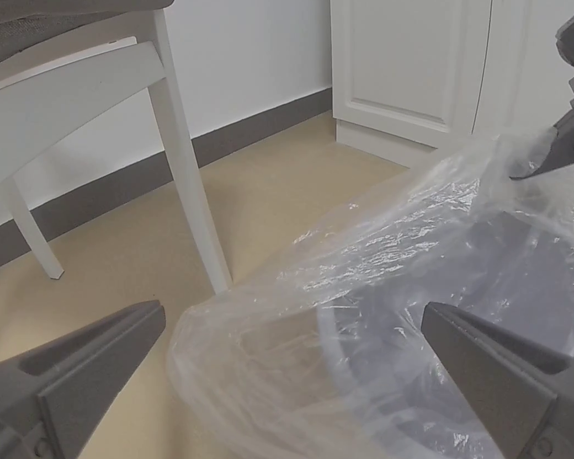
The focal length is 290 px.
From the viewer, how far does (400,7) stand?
46.7cm

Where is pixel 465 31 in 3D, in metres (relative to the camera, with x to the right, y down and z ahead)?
(0.358, -0.370, 0.410)

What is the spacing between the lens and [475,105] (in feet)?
1.596

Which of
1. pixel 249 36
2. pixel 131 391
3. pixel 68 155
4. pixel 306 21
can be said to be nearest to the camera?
pixel 131 391

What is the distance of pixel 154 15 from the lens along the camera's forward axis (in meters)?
0.199

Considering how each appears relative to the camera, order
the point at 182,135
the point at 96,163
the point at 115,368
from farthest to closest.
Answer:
the point at 96,163
the point at 182,135
the point at 115,368

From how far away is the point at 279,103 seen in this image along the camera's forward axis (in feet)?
2.884

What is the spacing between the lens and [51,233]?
1.901 ft

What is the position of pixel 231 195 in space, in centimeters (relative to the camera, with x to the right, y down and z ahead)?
(-13.6, -8.1, 68.8)

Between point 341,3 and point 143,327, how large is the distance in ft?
2.529

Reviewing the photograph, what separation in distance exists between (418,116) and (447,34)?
0.205 m

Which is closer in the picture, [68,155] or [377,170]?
[68,155]

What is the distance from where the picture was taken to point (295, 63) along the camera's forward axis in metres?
0.837

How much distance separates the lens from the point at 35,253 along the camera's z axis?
456mm

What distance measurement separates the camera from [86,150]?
558 mm

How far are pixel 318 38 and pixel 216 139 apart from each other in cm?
51.7

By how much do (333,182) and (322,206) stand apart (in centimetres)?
9.6

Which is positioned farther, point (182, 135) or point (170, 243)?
point (170, 243)

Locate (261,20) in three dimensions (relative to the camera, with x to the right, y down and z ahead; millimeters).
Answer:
(-77, -593, 674)

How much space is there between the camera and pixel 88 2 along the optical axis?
9.8cm

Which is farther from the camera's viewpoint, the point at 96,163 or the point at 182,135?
the point at 96,163

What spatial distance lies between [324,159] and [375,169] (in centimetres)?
14.8

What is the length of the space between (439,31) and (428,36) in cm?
2.8
